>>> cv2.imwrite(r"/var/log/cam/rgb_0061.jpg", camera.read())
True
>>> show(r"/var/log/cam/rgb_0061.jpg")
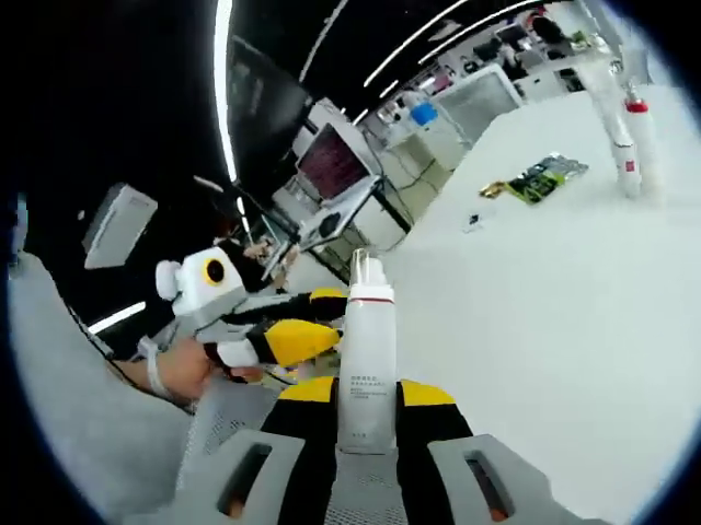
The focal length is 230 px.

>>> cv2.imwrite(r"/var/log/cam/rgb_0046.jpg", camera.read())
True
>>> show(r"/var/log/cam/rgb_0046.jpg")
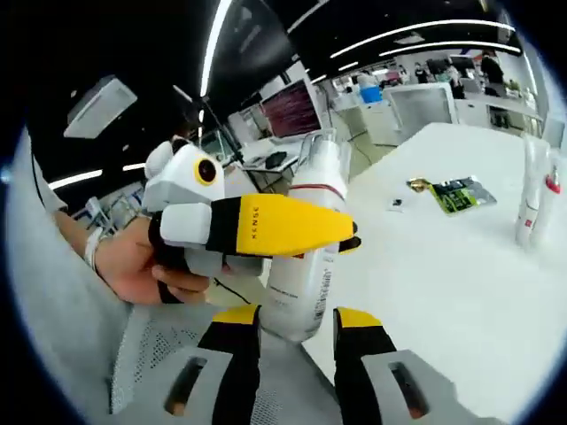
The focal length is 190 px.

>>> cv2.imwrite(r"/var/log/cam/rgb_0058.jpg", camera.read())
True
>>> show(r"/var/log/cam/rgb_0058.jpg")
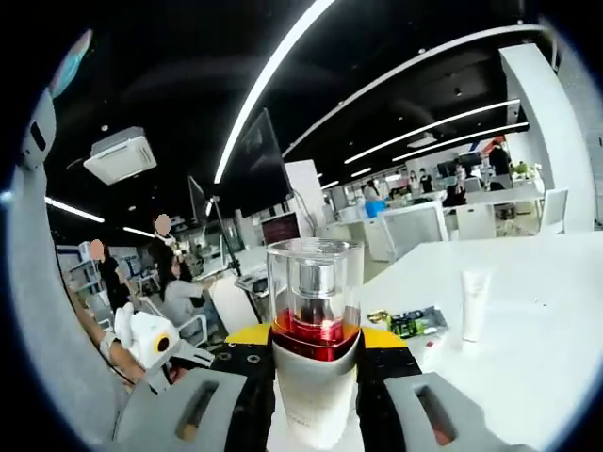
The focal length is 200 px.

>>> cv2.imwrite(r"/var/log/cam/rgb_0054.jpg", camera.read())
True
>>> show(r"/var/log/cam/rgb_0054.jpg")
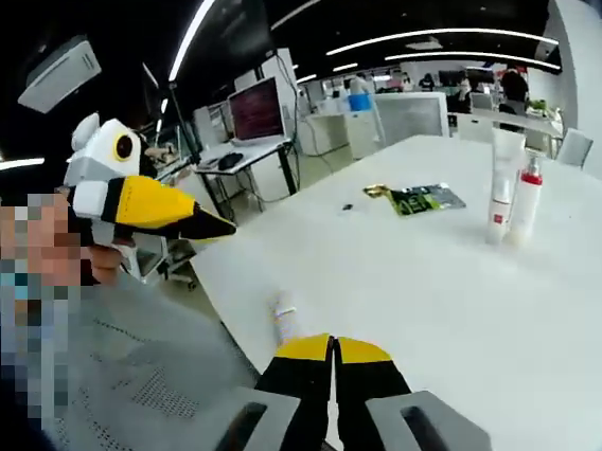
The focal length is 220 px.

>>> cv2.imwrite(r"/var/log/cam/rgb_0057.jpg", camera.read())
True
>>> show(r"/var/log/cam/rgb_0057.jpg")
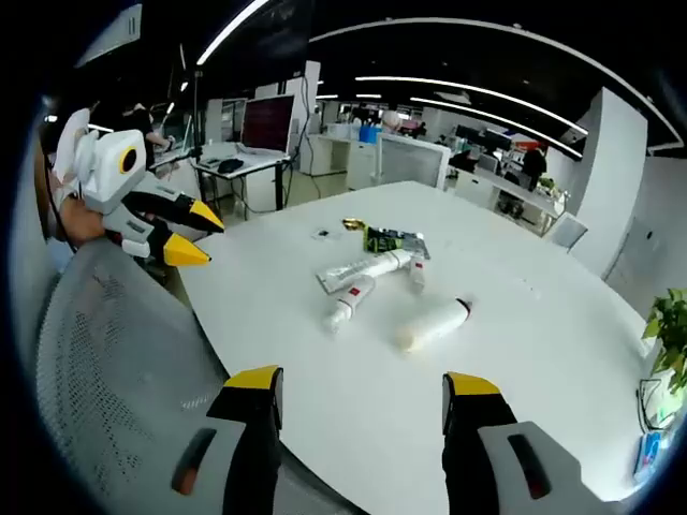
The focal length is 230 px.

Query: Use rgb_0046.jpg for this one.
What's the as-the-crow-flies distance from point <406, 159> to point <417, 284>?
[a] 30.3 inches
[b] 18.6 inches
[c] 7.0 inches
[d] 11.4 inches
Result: b
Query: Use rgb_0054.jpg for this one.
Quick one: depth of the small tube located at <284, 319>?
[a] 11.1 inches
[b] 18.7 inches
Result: a
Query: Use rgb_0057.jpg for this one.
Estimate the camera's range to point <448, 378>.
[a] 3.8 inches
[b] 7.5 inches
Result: a
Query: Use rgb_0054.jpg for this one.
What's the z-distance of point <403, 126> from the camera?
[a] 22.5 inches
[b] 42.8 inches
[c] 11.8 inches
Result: b
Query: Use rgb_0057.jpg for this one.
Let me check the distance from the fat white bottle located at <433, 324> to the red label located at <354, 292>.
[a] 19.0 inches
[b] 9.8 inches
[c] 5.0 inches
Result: c
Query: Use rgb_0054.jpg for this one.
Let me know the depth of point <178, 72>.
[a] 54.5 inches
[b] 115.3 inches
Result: b
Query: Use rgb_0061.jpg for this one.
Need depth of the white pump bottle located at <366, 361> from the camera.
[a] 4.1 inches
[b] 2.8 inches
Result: a
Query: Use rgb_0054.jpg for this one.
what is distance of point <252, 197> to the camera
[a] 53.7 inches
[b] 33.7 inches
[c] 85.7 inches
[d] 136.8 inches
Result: c
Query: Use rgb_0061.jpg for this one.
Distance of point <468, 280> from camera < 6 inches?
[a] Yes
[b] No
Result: b
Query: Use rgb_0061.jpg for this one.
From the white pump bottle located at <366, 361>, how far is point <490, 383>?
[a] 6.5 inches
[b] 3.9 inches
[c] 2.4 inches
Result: a
